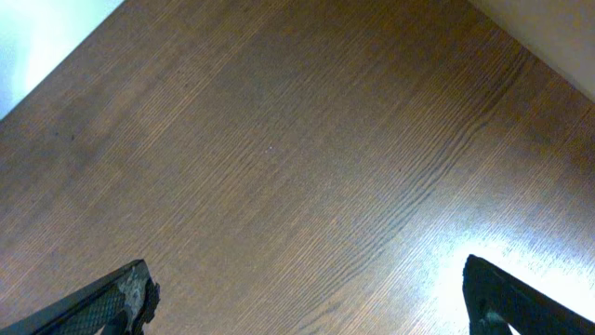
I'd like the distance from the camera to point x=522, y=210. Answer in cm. 33.7
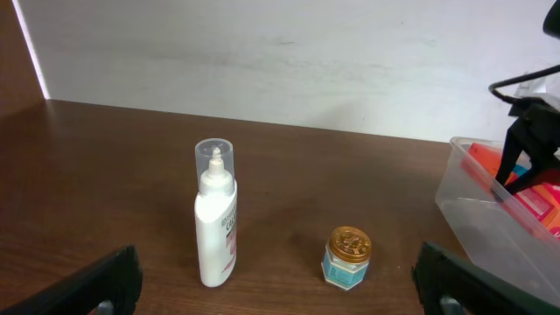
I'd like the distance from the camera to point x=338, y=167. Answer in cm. 49.0
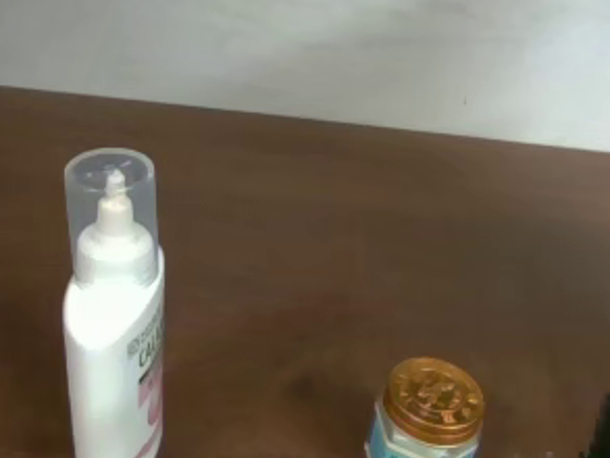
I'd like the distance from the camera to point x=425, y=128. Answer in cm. 63.8
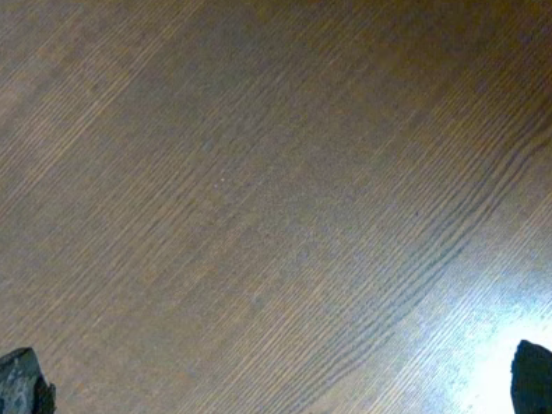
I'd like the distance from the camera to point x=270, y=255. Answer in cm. 33.6
